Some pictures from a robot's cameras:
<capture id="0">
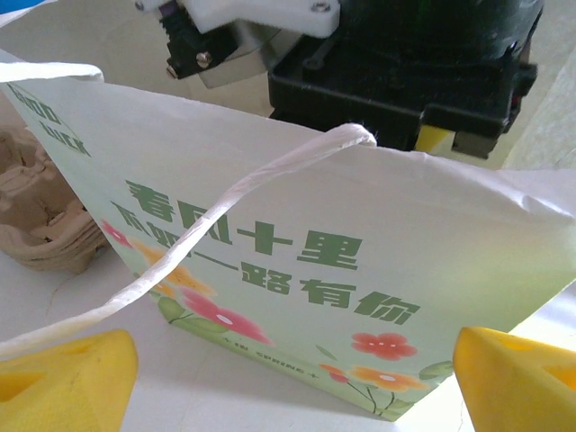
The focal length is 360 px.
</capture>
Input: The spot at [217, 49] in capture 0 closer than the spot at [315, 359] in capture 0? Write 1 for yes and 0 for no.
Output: 1
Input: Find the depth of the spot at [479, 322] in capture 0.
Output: about 11.5cm
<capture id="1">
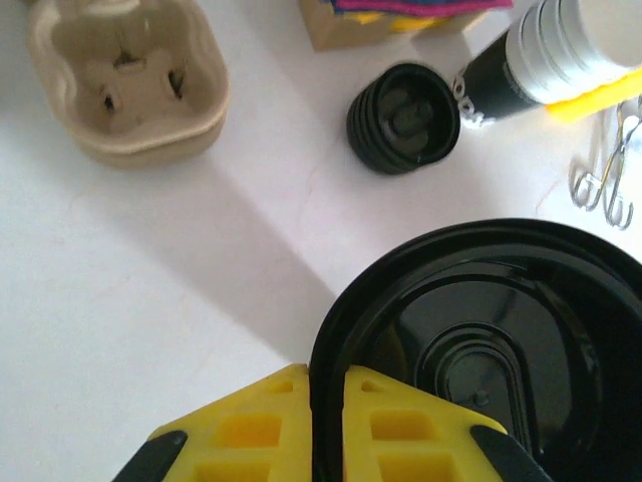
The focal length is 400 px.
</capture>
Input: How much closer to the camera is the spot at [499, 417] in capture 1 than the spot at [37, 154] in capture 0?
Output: 25.7cm
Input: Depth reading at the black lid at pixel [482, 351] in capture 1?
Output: about 10.9cm
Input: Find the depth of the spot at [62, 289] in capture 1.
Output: about 28.3cm
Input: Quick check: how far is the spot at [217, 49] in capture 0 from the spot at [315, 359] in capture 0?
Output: about 18.0cm
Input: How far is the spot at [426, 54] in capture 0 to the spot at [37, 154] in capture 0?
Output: about 40.4cm
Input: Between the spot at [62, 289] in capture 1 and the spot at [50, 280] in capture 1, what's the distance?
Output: about 1.0cm
